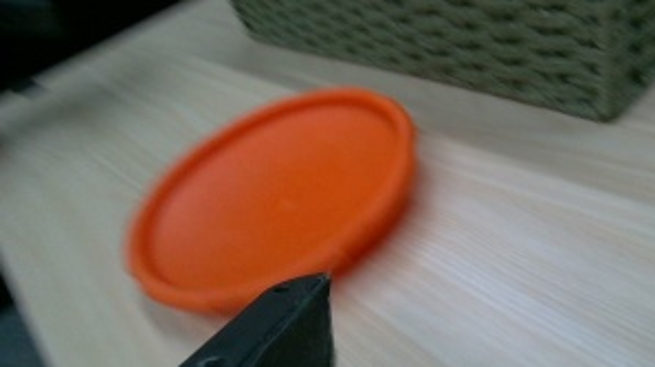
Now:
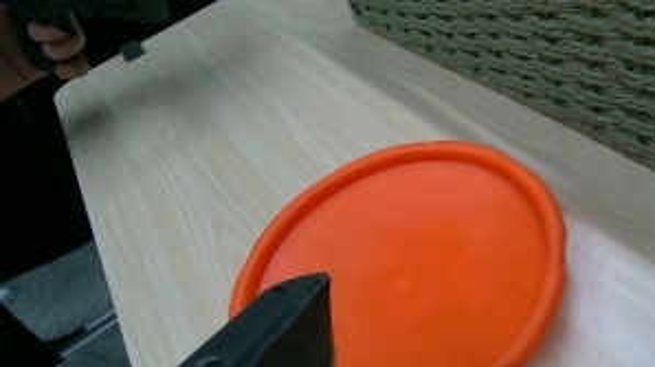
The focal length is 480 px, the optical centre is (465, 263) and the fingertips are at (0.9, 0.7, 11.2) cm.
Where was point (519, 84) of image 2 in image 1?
[385, 52]
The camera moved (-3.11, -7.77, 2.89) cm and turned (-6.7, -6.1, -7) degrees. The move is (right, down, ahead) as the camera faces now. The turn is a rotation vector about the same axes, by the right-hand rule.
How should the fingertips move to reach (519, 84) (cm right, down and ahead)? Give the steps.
Same point in image 1: (385, 52)
Lens distortion: small
With the camera's turn undone = (385, 52) rotated by (6.7, 6.1, 7) degrees = (465, -22)
Parallax in y = -22 - 84 = -106 px
Pixels from centre = -22 - 263 = -285 px
Depth = (focal length * move down - pixels from centre * move ahead) / parallax = (480 * (-7.77) - (-285) * 2.89) / (-106) = (-3729.6 - (-823.65)) / (-106) = -2905.95 / (-106) = 27.4 cm
Right of the camera = (x - centre x) * depth / focal length = (519 - 465) * 27.4 / 480 = 3.1 cm
Down from the camera = (y - centre y) * depth / focal length = (84 - 263) * 27.4 / 480 = -10.2 cm
From the fingertips = (right, down, depth) - fingertips = (3.1, -10.2, 27.4) - (0.9, 0.7, 11.2) = (2.2, -10.9, 16.2) cm
Between the fingers? no
